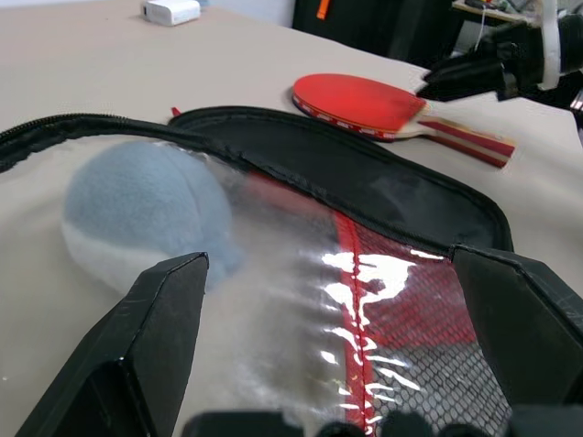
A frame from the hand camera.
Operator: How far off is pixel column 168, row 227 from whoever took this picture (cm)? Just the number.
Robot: 14.5
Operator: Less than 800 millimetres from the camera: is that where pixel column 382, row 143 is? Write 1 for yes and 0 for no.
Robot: 1
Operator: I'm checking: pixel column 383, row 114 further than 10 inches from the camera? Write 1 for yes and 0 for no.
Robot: 1
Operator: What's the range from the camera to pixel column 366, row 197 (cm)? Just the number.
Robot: 25.7
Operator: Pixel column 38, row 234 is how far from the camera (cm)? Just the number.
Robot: 17.7
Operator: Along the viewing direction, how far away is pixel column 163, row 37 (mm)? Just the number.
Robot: 459
